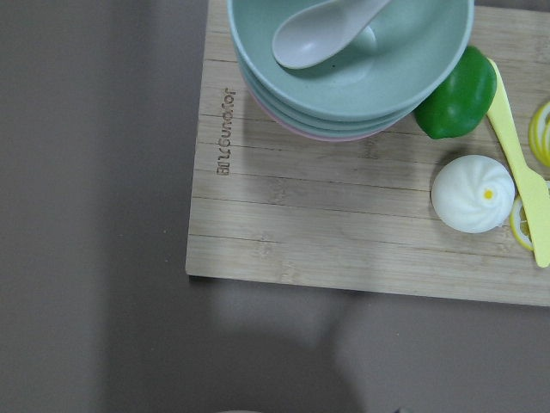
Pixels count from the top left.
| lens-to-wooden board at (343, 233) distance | 0.324 m |
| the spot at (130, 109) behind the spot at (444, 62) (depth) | 0.116 m |
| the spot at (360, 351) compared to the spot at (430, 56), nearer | the spot at (430, 56) |
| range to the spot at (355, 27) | 0.248 m |
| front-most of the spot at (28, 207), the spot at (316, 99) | the spot at (316, 99) |
